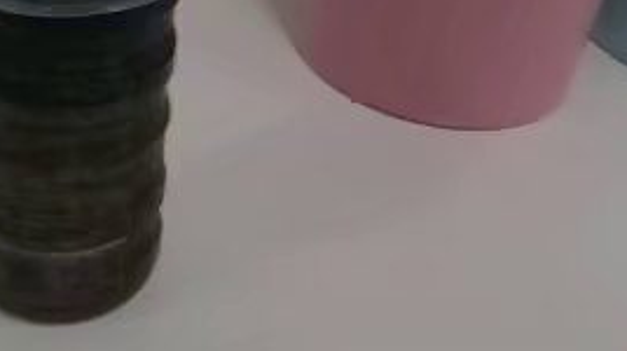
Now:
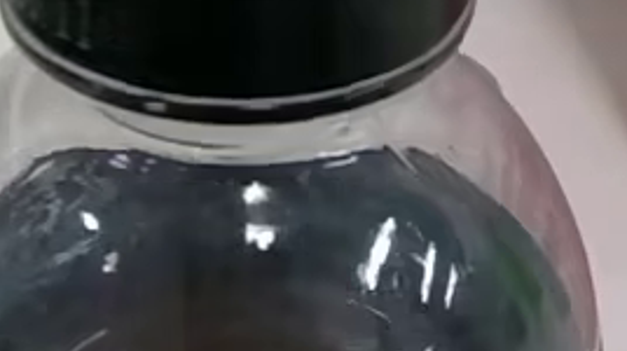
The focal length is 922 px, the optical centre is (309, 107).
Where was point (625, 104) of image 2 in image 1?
[286, 17]
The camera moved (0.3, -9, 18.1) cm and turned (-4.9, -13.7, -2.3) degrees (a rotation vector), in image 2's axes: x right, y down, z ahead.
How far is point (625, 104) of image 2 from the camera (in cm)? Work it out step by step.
Match in image 1: (286, 17)
Lens distortion: small
Corrected for the turn = (286, 17) rotated by (4.9, 13.7, 2.3) degrees = (516, -63)
Disparity in y = -63 − 104 = -167 px
Pixels from centre = -63 − 107 = -170 px
Depth = (focal length × move down − pixels from centre × move ahead) ÷ disparity = (922 × (-9) − (-170) × 18.1) ÷ (-167) = (-8298 − (-3077)) ÷ (-167) = -5221 ÷ (-167) = 31.3 cm
